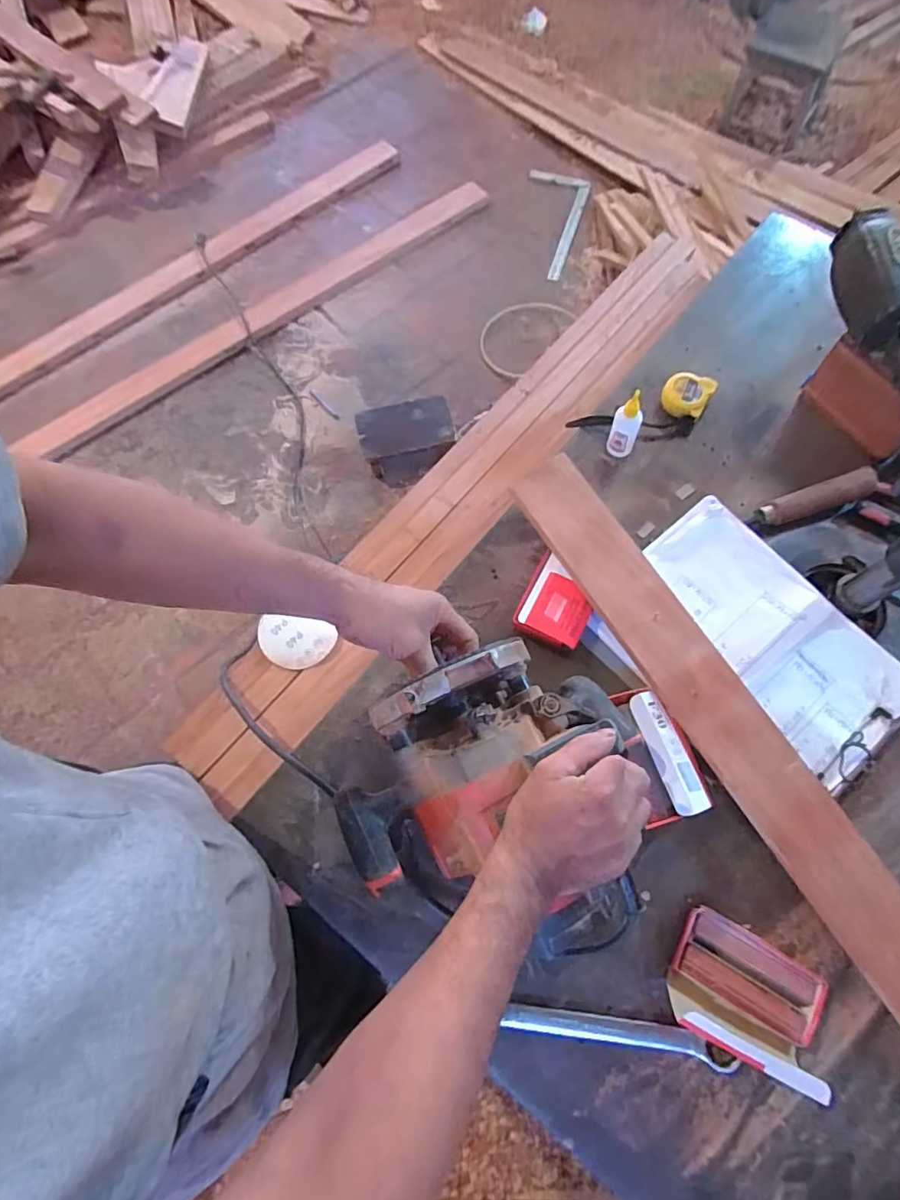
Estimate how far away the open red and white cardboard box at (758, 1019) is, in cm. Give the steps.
Opposite edges: (667, 991), (830, 1088)
Actual size ≈ 16.8 cm
Apparent size = √((830 - 667)² + (1088 - 991)²) = 190 px
Focal length ≈ 520 px
Depth = focal length × actual size / apparent size = 520 × 16.8 / 190 = 46.0 cm
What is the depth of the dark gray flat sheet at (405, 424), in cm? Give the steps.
Opposite edges: (357, 436), (452, 420)
Actual size ≈ 28.4 cm
Apparent size = √((452 - 357)² + (436 - 420)²) = 96 px
Depth = focal length × actual size / apparent size = 520 × 28.4 / 96 = 153.8 cm
